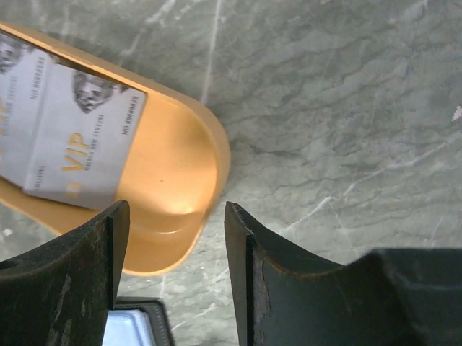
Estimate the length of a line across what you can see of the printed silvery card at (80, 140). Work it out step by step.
Actual size ≈ 5.4 cm
Endpoints: (39, 127), (127, 155)
Apparent size = √((127 − 39)² + (155 − 127)²) = 92 px
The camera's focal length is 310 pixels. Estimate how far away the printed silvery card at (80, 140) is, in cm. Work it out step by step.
Depth = focal length × actual size ÷ apparent size = 310 × 5.4 ÷ 92 = 18.2 cm
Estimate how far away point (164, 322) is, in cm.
22.9
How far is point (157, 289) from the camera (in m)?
0.227
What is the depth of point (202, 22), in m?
0.175
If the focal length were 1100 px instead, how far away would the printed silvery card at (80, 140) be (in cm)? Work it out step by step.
Depth = focal length × actual size ÷ apparent size = 1100 × 5.4 ÷ 92 = 64.6 cm
